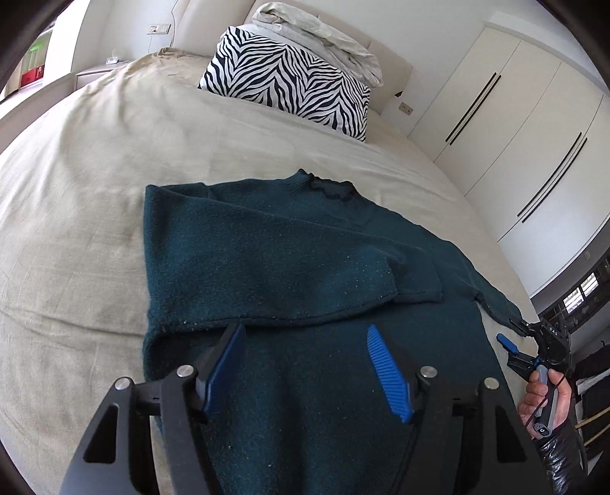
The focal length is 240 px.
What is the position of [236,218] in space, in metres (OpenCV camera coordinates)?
(-0.071, -0.048, 0.234)

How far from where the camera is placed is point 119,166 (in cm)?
20.5

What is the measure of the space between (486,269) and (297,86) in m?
0.802

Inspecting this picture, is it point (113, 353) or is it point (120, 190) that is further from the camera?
point (120, 190)

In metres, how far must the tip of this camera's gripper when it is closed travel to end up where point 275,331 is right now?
0.061

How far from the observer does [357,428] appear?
0.508 feet

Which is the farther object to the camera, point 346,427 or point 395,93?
point 395,93

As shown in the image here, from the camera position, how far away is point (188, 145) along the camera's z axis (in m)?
0.288

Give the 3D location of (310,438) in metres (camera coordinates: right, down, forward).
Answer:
(0.004, 0.128, 0.137)

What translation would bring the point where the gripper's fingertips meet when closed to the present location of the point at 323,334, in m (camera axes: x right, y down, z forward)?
(0.016, 0.028, 0.070)

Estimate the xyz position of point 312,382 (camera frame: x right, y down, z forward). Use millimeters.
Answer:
(6, 93, 168)

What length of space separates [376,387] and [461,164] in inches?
87.06

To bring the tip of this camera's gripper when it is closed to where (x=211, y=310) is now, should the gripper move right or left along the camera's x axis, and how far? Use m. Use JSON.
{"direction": "left", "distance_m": 0.071}

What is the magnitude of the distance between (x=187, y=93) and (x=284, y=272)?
0.579 metres

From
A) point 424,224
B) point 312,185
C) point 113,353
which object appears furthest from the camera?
point 424,224

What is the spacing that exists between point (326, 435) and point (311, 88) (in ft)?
2.756

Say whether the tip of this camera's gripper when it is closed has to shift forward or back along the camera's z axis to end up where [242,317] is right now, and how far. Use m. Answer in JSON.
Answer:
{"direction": "forward", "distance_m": 0.045}

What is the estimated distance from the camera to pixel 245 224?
23.7cm

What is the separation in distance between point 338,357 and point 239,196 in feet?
0.675

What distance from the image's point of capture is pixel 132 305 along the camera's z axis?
5.49 inches

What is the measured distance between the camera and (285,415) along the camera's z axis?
143mm

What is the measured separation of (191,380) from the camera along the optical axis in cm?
6.6

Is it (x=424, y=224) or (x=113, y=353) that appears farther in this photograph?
(x=424, y=224)

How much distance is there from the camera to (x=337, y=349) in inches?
7.77

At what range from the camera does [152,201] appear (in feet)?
0.608

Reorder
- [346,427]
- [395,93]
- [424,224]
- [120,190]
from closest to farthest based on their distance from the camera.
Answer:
[346,427], [120,190], [424,224], [395,93]

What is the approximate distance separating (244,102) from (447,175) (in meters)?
1.994
